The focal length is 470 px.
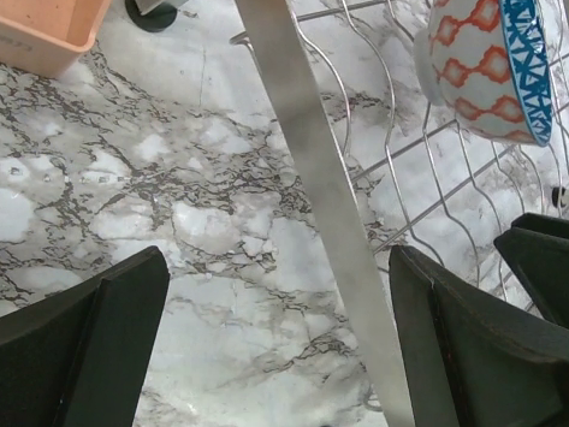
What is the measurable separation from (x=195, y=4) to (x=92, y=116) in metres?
0.081

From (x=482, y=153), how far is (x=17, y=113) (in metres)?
0.360

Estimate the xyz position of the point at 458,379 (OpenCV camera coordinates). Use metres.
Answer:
(0.033, 0.032, 0.089)

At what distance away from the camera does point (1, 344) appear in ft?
0.246

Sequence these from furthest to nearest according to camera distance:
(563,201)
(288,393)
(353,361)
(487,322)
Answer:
(563,201)
(353,361)
(288,393)
(487,322)

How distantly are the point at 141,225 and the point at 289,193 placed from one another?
90mm

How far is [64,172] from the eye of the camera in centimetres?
20.1

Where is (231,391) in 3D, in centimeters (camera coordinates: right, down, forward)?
(-2.7, 9.3, 25.0)

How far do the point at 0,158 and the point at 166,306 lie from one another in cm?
9.6

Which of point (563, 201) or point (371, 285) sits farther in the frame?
point (563, 201)

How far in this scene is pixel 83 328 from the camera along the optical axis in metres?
0.093

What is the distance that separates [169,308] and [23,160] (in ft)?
0.300

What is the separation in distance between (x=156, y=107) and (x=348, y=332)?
0.181 m

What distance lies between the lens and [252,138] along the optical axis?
0.850 ft

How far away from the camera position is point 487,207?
0.413 m

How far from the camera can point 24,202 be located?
0.192m

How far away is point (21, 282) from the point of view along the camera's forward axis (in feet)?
0.626

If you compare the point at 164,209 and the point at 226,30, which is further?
the point at 226,30

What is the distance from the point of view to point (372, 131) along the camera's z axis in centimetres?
32.0

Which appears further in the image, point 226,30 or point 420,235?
point 420,235

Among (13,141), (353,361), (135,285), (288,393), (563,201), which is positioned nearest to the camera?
(135,285)

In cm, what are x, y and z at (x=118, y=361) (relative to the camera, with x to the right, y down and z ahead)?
(-3.8, 3.4, 11.1)

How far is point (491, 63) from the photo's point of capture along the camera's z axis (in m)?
0.221
